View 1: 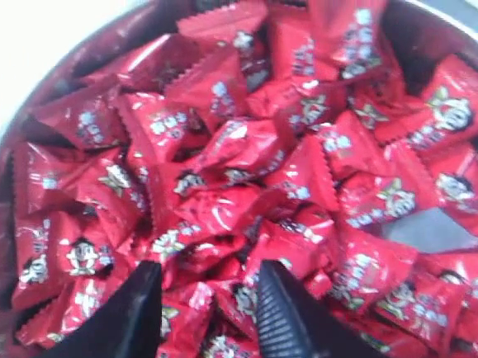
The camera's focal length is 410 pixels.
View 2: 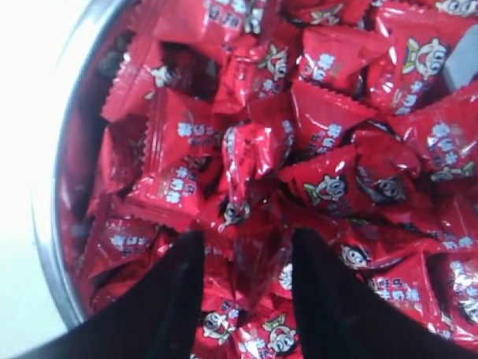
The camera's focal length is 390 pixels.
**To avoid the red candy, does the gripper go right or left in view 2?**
left

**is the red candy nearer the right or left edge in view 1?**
right

